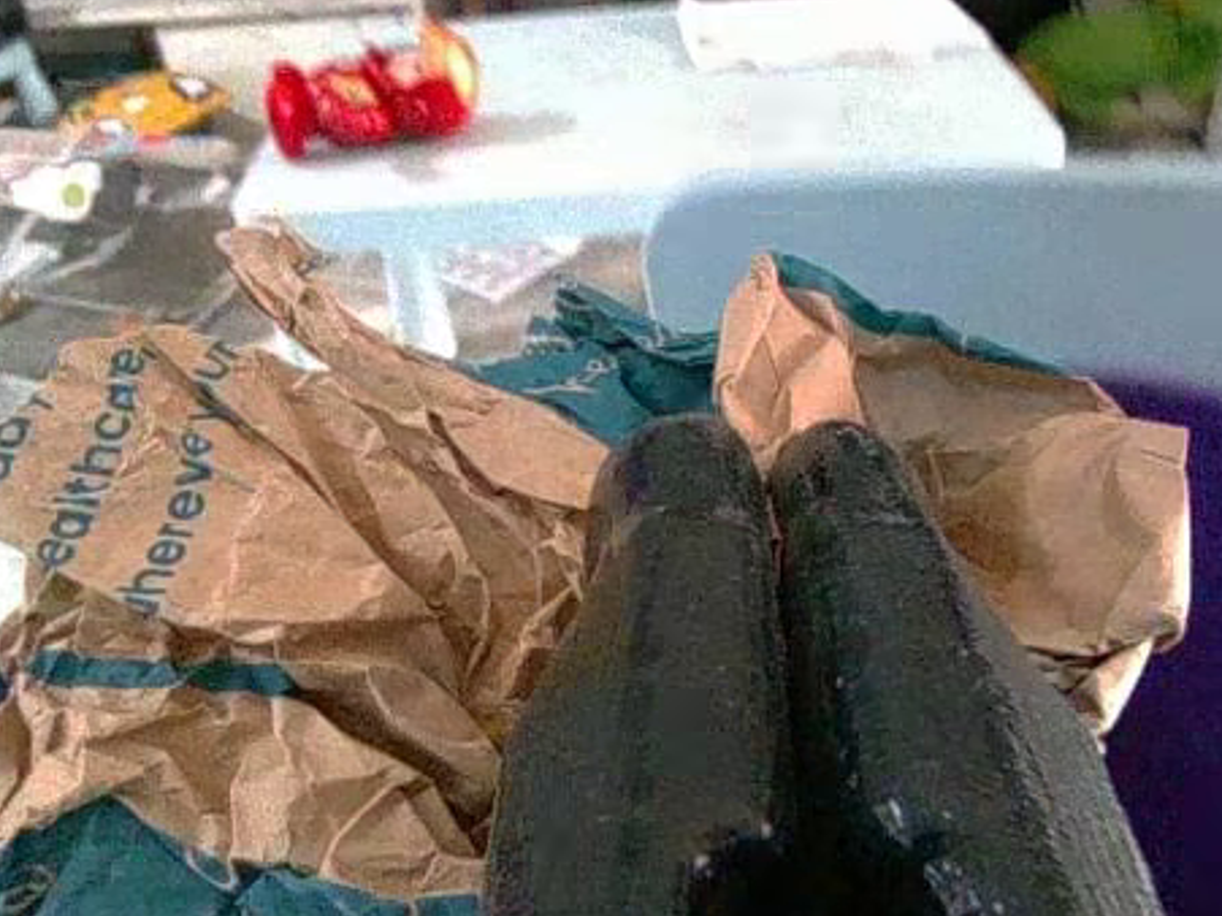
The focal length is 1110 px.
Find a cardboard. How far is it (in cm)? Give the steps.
Pixel: (1052, 491)
Endpoints: (749, 271), (1185, 615)
Span in pixels = sqrt((1185 - 749)**2 + (615 - 271)**2) = 555 px
Physical span ~ 5.7 cm
Depth = focal length * physical span / span in pixels = 1110 * 5.7 / 555 = 11.4 cm
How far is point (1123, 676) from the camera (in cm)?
10.4
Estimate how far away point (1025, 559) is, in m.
0.110
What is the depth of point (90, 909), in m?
0.097
